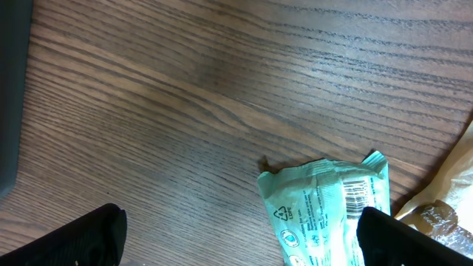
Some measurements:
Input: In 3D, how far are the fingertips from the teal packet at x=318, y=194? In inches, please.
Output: 2.8
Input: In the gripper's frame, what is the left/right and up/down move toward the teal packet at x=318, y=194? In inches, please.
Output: 2.0 to the right; 1.0 down
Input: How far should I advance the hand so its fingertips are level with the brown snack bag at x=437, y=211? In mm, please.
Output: 37
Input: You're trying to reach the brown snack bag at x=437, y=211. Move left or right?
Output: right
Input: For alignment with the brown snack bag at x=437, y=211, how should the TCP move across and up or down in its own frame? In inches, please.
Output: 4.8 to the right; 1.3 down
